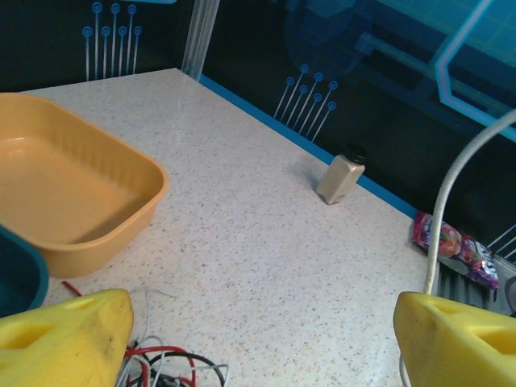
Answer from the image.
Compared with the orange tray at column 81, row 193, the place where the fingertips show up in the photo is lower.
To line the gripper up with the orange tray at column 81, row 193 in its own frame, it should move 0.22 m left and 0.10 m down.
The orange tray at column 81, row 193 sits 0.38 m from the camera.
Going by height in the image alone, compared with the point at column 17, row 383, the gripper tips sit higher.
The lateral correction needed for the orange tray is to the left.
